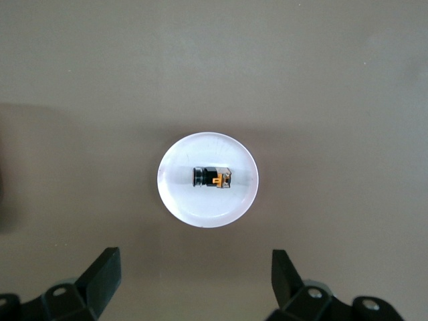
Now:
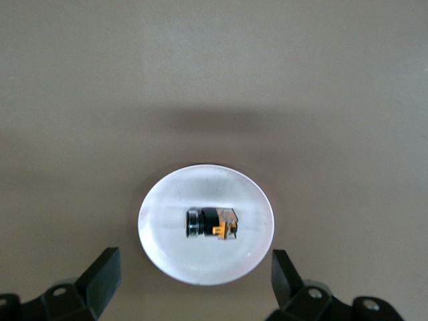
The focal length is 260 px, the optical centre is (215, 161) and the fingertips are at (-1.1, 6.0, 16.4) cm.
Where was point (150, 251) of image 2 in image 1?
[165, 201]
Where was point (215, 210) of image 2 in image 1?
[214, 168]
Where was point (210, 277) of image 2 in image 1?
[211, 222]
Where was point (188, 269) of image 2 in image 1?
[194, 216]
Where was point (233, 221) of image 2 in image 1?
[227, 174]
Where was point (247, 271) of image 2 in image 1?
[239, 216]
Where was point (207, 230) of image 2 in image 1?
[209, 180]
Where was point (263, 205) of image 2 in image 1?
[251, 165]
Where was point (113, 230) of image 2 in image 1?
[137, 185]
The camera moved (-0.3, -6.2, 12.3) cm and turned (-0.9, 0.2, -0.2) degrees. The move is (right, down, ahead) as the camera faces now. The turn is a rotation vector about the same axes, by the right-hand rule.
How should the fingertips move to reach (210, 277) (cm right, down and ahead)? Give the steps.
In image 1: (211, 222)
Lens distortion: small
Without the rotation = (211, 222) rotated by (0.9, -0.2, 0.2) degrees = (210, 218)
Disparity in y = 218 - 277 = -59 px
Pixels from centre = 218 - 161 = 57 px
Depth = (focal length × move down - pixels from centre × move ahead) / disparity = (260 × (-6.2) - 57 × 12.3) / (-59) = (-1612 - 701.1) / (-59) = -2313.1 / (-59) = 39.2 cm
Right of the camera ≈ -0.7 cm
Down from the camera ≈ 17.7 cm
Offset = (right, down, depth) - fingertips = (-0.7, 17.7, 39.2) - (-1.1, 6.0, 16.4) = (0.4, 11.7, 22.8) cm
Would closing now pinch that exact spot? no
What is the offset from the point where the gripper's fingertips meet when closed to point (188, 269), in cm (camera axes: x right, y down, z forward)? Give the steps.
In image 1: (194, 216)
Lens distortion: small
Without the rotation = (194, 216) rotated by (0.9, -0.2, 0.2) degrees = (193, 212)
Disparity in y = 212 - 269 = -57 px
Pixels from centre = 212 - 161 = 51 px
Depth = (focal length × move down - pixels from centre × move ahead) / disparity = (260 × (-6.2) - 51 × 12.3) / (-57) = (-1612 - 627.3) / (-57) = -2239.3 / (-57) = 39.3 cm
Right of the camera = (x - centre x) × depth / focal length = (188 - 215) × 39.3 / 260 = -4.1 cm
Down from the camera = (y - centre y) × depth / focal length = (269 - 161) × 39.3 / 260 = 16.3 cm
Offset = (right, down, depth) - fingertips = (-4.1, 16.3, 39.3) - (-1.1, 6.0, 16.4) = (-3.0, 10.3, 22.9) cm
Would closing now pinch that exact spot? no
